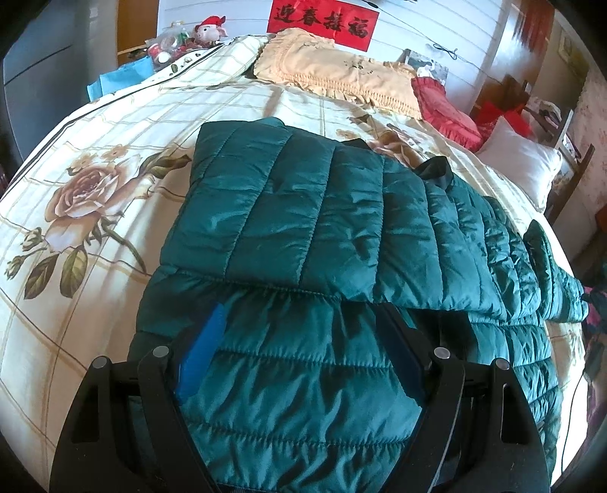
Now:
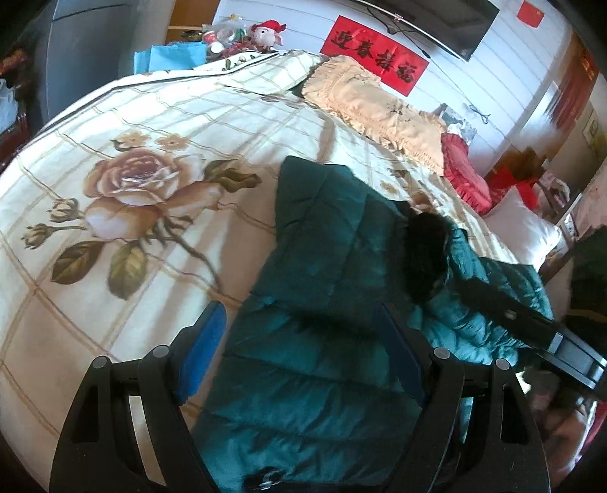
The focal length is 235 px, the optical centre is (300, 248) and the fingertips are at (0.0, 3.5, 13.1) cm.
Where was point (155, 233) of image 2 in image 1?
[94, 234]
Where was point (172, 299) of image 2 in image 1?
[103, 288]
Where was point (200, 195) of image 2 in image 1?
[133, 189]
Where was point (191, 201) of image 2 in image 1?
[125, 197]
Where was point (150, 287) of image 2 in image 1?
[87, 281]
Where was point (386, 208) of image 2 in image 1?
[314, 142]
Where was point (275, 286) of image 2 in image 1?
[174, 252]
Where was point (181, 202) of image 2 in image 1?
[116, 201]
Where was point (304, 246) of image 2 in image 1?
[200, 203]
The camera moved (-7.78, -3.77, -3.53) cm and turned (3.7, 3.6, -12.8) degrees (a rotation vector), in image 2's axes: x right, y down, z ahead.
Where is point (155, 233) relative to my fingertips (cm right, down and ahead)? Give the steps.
In image 1: (94, 234)
Lens distortion: too large to triangulate
Depth by eye ≈ 19.9 cm
Right of the camera ≈ -14.3 cm
Down from the camera ≈ -1.4 cm
From the fingertips = (right, down, depth) - fingertips = (-14.3, -1.4, 19.9) - (0.0, 3.5, 13.1) = (-14.3, -4.9, 6.8) cm
Is that point where the fingertips would close? no
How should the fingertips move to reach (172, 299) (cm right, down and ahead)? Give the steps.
In image 1: (103, 288)
Lens distortion: too large to triangulate
Depth by eye ≈ 16.9 cm
Right of the camera ≈ -10.6 cm
Down from the camera ≈ 4.3 cm
From the fingertips = (right, down, depth) - fingertips = (-10.6, 4.3, 16.9) - (0.0, 3.5, 13.1) = (-10.6, 0.8, 3.8) cm
Is that point where the fingertips would close? no
